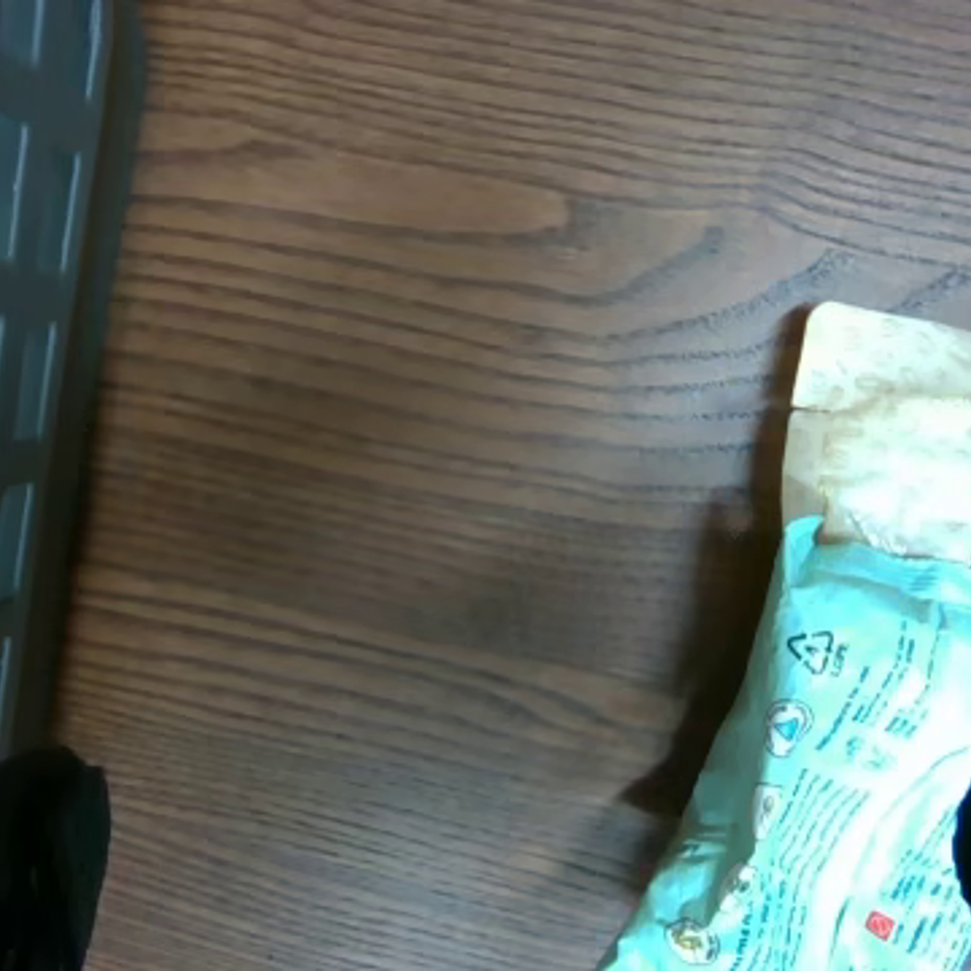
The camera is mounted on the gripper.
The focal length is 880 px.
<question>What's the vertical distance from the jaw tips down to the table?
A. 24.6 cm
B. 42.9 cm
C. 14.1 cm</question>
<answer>C</answer>
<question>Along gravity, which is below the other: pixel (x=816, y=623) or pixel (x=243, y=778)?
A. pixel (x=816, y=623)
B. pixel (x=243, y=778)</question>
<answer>B</answer>
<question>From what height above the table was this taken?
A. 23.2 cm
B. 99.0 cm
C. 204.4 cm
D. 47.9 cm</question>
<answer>A</answer>
